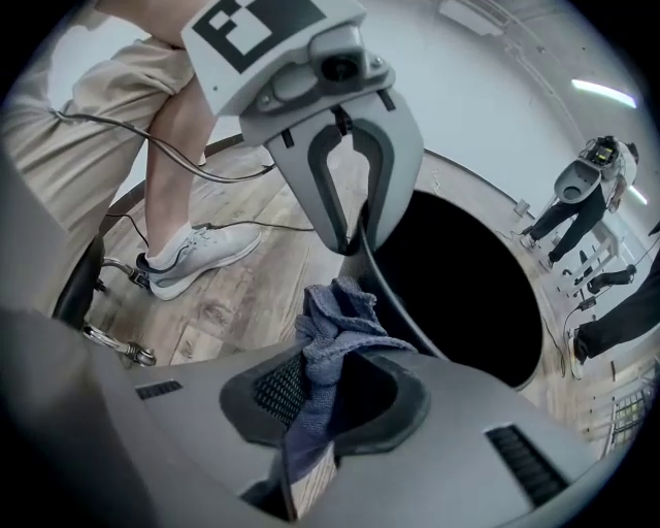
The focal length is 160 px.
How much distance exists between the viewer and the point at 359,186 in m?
0.735

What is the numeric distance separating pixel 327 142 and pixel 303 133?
17 mm

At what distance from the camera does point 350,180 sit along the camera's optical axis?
0.763m

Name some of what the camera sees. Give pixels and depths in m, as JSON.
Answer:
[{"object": "blue-grey cloth", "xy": [336, 330], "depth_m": 0.102}]

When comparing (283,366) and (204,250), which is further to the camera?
(204,250)

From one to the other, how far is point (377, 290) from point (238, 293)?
1.054 feet

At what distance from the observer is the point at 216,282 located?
0.324 m

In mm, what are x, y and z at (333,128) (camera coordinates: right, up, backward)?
(4, 84, -80)

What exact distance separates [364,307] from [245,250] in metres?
0.367

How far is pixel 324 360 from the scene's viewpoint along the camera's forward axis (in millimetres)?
71

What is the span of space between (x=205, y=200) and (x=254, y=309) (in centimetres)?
54.6

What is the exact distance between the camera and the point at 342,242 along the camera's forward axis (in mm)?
117

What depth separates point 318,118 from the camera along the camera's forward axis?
0.249 ft

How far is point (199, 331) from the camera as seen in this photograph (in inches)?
9.83

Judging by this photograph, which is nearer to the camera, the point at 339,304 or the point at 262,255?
the point at 339,304

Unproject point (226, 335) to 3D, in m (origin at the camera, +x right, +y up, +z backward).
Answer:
(-0.199, -0.144, -0.258)

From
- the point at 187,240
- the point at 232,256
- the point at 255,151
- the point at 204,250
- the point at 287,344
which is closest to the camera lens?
the point at 287,344

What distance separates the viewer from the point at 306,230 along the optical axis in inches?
18.66
